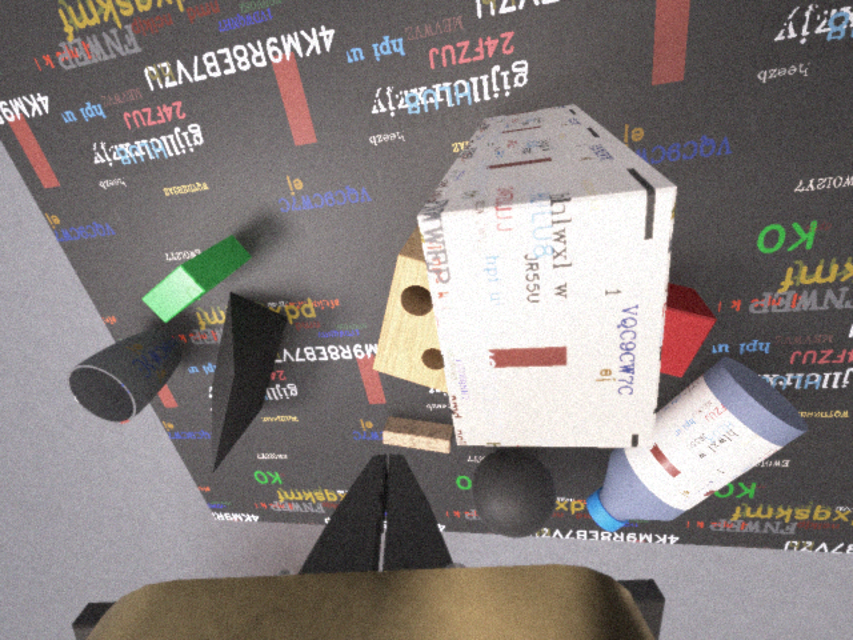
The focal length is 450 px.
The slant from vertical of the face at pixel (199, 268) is 0 degrees.
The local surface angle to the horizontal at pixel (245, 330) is 90 degrees.
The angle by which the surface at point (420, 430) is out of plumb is 2 degrees.
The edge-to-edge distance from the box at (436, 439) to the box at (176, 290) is 17 cm.
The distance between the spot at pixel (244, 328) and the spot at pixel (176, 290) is 5 cm.
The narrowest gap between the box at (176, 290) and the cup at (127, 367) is 7 cm.
